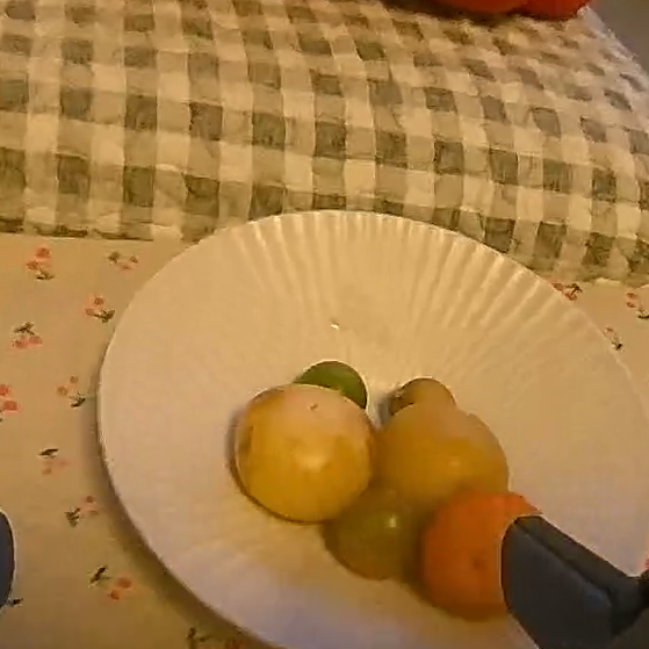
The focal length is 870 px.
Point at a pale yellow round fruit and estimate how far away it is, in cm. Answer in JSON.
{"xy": [304, 454], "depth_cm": 28.4}
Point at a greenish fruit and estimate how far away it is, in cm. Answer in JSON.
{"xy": [377, 532], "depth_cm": 27.6}
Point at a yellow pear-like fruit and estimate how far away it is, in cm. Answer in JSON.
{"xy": [435, 448], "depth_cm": 28.6}
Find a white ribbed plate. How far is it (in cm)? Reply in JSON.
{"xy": [401, 274], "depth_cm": 37.4}
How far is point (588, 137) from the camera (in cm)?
43.9
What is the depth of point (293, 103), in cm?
40.8
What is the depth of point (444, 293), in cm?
37.2
